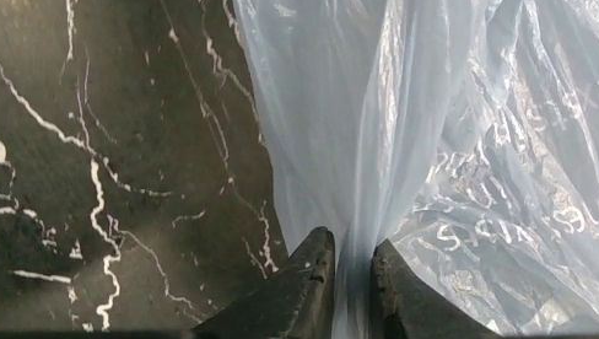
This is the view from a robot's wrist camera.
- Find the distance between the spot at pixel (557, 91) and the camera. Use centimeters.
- 18.9 cm
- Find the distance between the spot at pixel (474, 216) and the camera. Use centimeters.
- 18.0 cm
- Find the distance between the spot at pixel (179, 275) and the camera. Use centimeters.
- 21.4 cm
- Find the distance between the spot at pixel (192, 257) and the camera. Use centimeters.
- 21.5 cm
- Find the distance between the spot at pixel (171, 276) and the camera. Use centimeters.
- 21.2 cm
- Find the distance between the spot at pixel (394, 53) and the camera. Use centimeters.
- 13.9 cm
